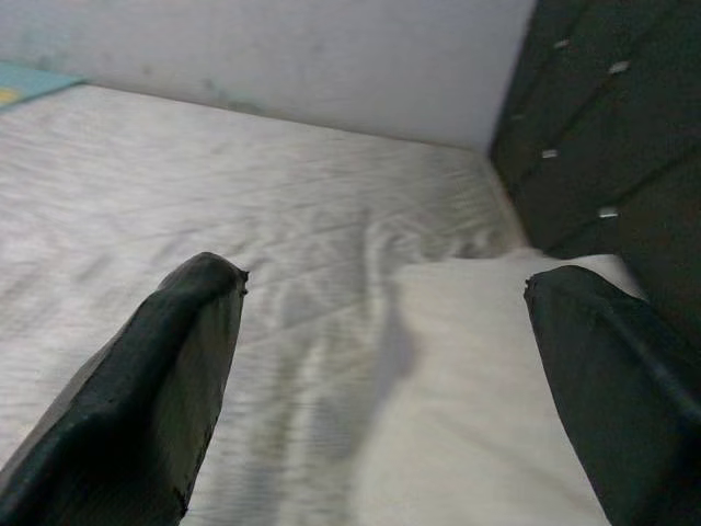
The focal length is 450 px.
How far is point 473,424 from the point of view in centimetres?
32.9

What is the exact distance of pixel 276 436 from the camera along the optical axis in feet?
1.52

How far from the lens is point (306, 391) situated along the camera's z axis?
516 mm

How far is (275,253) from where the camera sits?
72.5cm

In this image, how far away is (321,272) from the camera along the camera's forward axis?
2.303 ft

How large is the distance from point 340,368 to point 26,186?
66.7cm

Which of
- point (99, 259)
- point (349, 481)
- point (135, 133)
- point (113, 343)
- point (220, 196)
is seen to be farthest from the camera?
point (135, 133)

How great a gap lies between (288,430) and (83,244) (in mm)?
443

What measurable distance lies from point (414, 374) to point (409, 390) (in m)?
0.02

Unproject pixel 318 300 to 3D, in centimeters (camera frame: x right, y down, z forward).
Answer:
(-4.5, 6.0, 64.7)

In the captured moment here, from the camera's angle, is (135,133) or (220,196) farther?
(135,133)

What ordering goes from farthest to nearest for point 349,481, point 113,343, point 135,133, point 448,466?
point 135,133 > point 349,481 > point 448,466 > point 113,343

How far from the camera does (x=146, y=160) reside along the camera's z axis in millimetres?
933

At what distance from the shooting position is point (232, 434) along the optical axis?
45.7cm

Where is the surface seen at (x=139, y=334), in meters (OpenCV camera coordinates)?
(-0.031, 0.011, 0.065)

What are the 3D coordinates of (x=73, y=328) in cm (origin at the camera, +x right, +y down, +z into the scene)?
(-33.5, 8.3, 54.0)

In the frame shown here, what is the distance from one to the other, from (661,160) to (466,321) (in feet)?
1.07

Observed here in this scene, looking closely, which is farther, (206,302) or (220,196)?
(220,196)

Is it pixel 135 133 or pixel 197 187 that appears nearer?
pixel 197 187

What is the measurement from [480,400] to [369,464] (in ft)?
0.34

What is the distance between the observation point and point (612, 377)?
0.07 m

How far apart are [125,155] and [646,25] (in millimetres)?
943

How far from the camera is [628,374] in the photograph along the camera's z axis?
0.07 m
